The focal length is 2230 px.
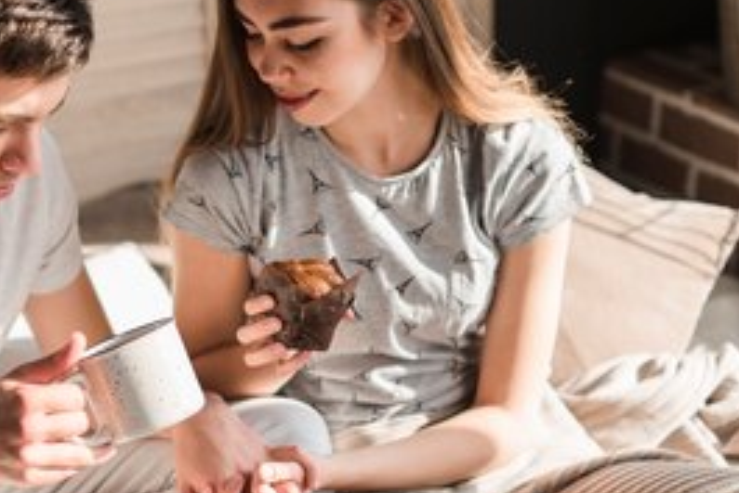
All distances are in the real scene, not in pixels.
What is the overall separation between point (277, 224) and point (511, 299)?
0.29 meters

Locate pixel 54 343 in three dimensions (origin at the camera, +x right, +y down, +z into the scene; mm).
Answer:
(-359, 111, 2529)

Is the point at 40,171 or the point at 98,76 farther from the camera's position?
the point at 98,76

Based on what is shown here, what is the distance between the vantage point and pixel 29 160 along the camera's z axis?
215 centimetres

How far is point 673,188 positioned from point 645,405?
89cm

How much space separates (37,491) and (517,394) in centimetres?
57

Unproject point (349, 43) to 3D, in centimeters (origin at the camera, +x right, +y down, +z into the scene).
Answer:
(-2, -22, 248)

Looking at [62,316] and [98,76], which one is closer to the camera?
[62,316]

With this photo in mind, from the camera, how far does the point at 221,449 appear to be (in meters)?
2.38

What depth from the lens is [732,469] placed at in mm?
2581

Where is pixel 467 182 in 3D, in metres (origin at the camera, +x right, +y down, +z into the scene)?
(0.12, -0.08, 2.65)

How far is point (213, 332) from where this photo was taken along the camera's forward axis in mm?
2636

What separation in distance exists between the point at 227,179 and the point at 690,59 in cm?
149

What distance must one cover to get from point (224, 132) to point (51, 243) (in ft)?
0.88

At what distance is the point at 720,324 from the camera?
11.1 ft

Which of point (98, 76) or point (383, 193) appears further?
point (98, 76)

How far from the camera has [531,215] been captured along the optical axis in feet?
8.65

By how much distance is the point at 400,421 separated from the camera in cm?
266

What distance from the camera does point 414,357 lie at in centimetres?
268

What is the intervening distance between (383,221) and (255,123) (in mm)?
189

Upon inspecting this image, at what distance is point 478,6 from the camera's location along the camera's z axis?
3.77 m
